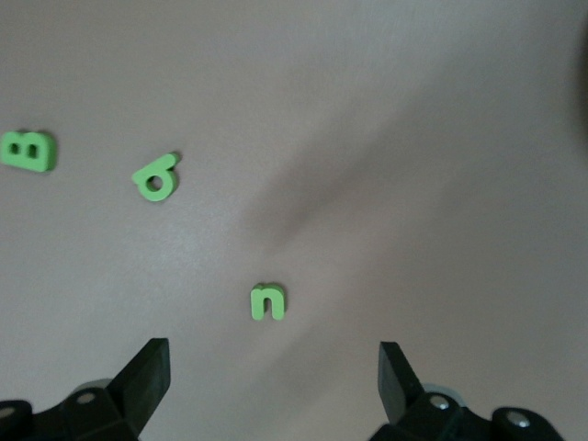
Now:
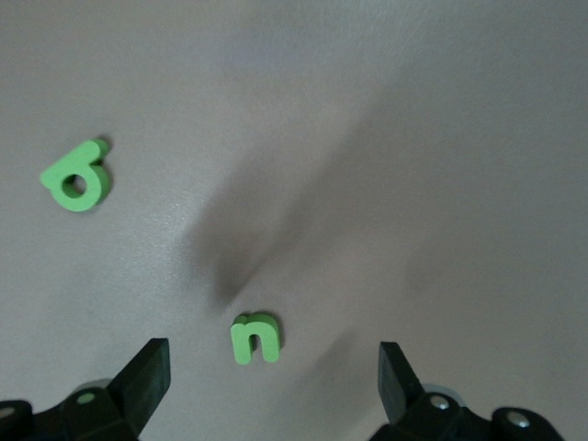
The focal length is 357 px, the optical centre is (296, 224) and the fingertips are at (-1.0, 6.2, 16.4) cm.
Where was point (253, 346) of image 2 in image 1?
[265, 307]
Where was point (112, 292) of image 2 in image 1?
[166, 263]
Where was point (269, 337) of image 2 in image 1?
[278, 300]
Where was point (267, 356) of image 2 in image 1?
[275, 314]
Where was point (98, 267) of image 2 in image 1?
[159, 243]
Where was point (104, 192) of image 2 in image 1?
[173, 189]
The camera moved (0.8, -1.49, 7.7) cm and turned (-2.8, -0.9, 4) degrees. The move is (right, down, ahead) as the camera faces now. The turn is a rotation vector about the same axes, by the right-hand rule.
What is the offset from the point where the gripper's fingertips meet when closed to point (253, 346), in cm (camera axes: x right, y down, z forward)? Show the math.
Same point in image 1: (265, 307)
Lens distortion: small
Without the rotation = (265, 307) rotated by (2.8, 0.9, -4) degrees = (276, 290)
Disparity in y = 290 - 346 = -56 px
Pixels from centre = 290 - 224 = 66 px
Depth = (focal length · move down - pixels from centre · move ahead) / disparity = (357 · (-1.49) - 66 · 7.7) / (-56) = (-531.93 - 508.2) / (-56) = -1040.13 / (-56) = 18.6 cm
Right of the camera = (x - centre x) · depth / focal length = (253 - 296) · 18.6 / 357 = -2.2 cm
Down from the camera = (y - centre y) · depth / focal length = (346 - 224) · 18.6 / 357 = 6.4 cm
Offset = (right, down, depth) - fingertips = (-2.2, 6.4, 18.6) - (-1.0, 6.2, 16.4) = (-1.2, 0.2, 2.2) cm
Is that point where the fingertips would close? no
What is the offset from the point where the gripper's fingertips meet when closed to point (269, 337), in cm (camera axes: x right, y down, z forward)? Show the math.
Same point in image 1: (278, 300)
Lens distortion: small
Without the rotation = (278, 300) rotated by (2.8, 0.9, -4) degrees = (288, 283)
Disparity in y = 283 - 337 = -54 px
Pixels from centre = 283 - 224 = 59 px
Depth = (focal length · move down - pixels from centre · move ahead) / disparity = (357 · (-1.49) - 59 · 7.7) / (-54) = (-531.93 - 454.3) / (-54) = -986.23 / (-54) = 18.3 cm
Right of the camera = (x - centre x) · depth / focal length = (269 - 296) · 18.3 / 357 = -1.4 cm
Down from the camera = (y - centre y) · depth / focal length = (337 - 224) · 18.3 / 357 = 5.8 cm
Offset = (right, down, depth) - fingertips = (-1.4, 5.8, 18.3) - (-1.0, 6.2, 16.4) = (-0.4, -0.4, 1.9) cm
Is that point where the fingertips would close? no
